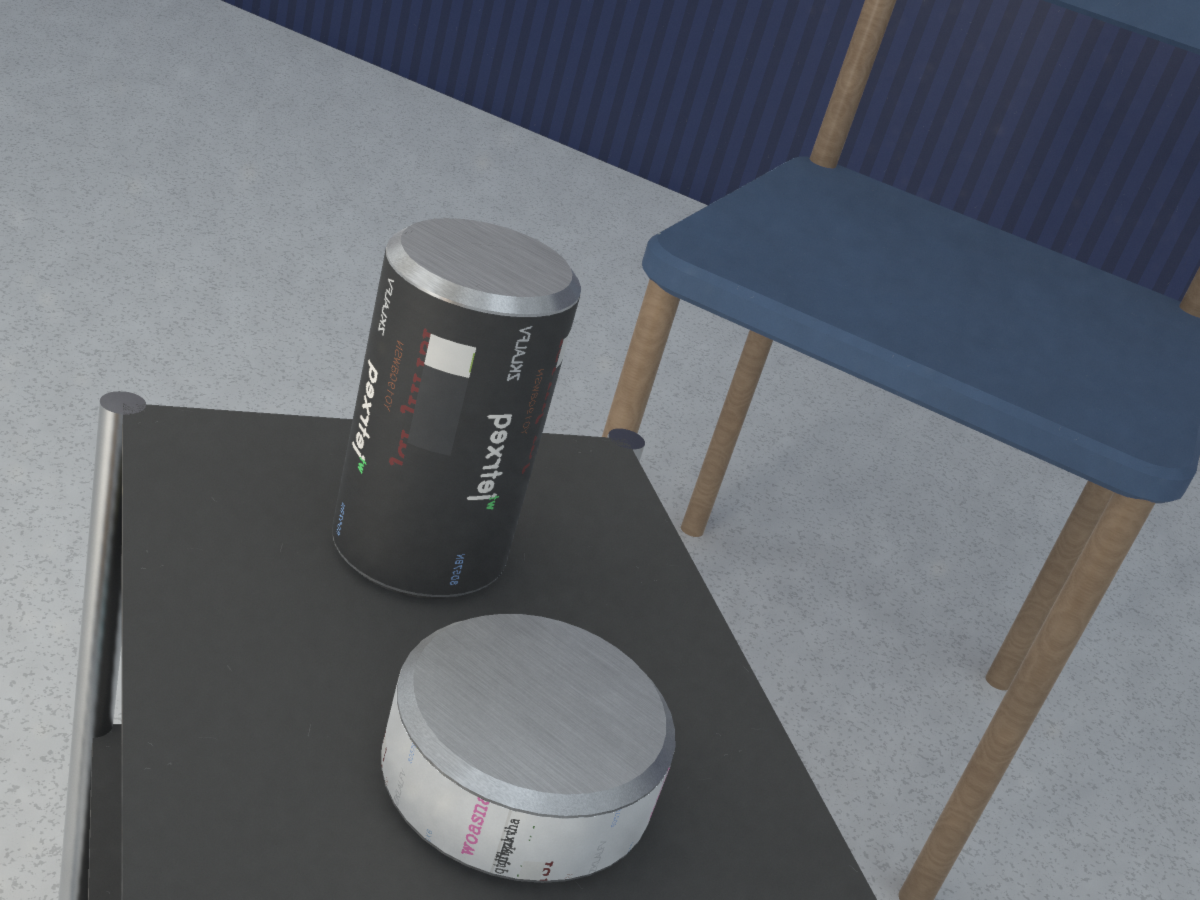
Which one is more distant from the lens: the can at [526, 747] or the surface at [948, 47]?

The surface at [948, 47].

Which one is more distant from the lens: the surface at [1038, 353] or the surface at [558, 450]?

The surface at [1038, 353].

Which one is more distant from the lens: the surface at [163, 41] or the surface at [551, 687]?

The surface at [163, 41].

